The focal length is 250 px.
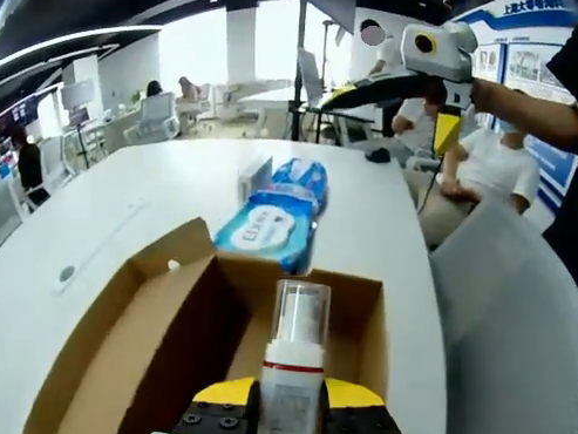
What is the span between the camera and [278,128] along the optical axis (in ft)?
7.603

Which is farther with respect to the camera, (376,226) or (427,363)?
(376,226)

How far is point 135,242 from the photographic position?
38.1 centimetres

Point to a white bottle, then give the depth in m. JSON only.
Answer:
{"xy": [291, 392], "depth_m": 0.086}

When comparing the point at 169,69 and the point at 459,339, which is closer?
the point at 459,339

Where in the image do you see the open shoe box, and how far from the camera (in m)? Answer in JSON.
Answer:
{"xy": [124, 345], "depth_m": 0.170}

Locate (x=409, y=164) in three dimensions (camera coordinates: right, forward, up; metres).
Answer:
(0.654, 1.241, 0.313)

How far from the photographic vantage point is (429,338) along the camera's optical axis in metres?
0.238

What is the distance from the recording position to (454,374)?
0.701 feet

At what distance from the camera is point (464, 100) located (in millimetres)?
213

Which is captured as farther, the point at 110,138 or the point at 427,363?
the point at 110,138

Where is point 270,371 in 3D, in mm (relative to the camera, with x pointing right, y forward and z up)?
(-8, 91, -65)

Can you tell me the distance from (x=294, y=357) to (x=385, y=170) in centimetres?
65.2

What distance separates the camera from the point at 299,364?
9.2 centimetres

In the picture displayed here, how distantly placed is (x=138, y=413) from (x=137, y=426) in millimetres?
11

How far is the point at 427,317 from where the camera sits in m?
0.264

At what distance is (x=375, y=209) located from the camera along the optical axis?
47.4cm

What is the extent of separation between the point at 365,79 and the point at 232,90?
4.331 meters

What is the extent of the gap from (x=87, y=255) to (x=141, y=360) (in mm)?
352
